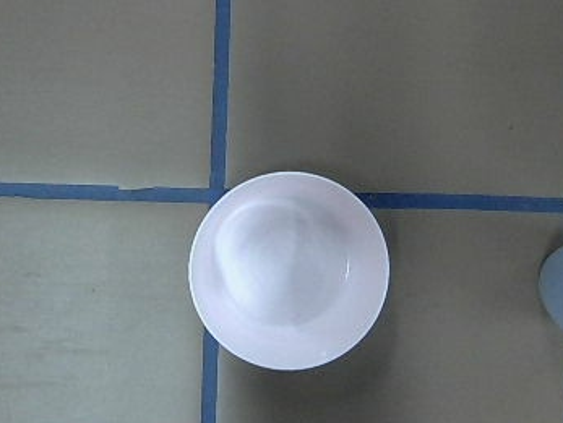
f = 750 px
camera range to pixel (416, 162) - 49.9 centimeters
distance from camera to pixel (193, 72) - 48.5 centimeters
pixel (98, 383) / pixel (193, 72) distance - 21.6 centimeters
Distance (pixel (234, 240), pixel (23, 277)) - 14.2 centimeters
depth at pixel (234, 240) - 49.2 centimeters
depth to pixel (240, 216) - 49.1 centimeters
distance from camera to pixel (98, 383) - 49.6 centimeters
